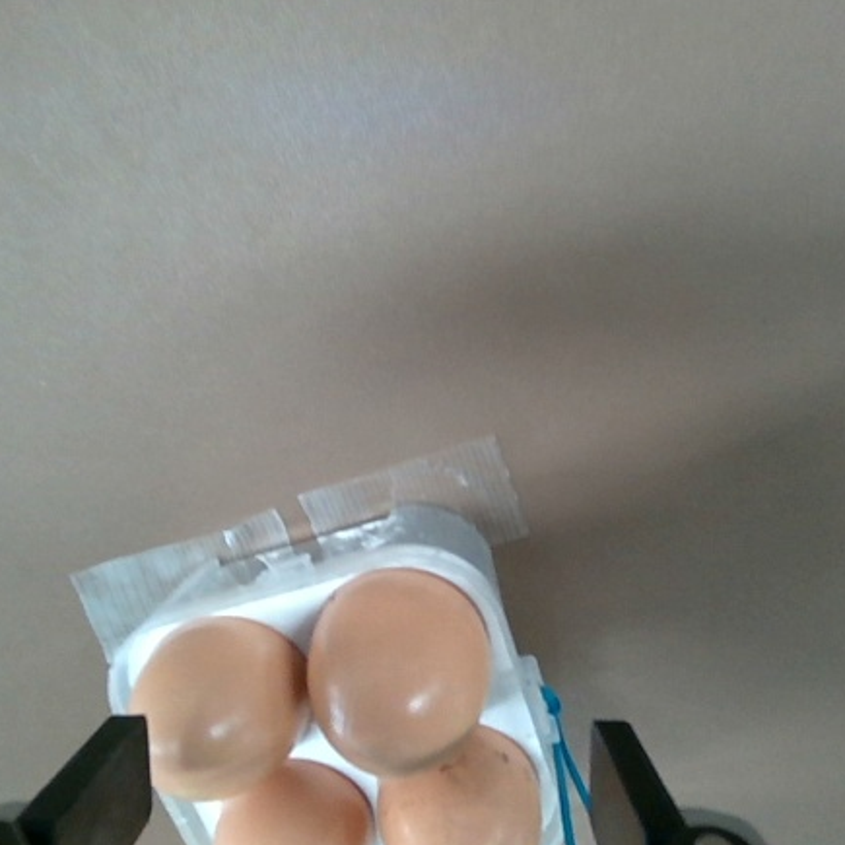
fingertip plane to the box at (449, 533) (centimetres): 4
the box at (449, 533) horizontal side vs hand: right
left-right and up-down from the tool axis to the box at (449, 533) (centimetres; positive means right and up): (2, 4)
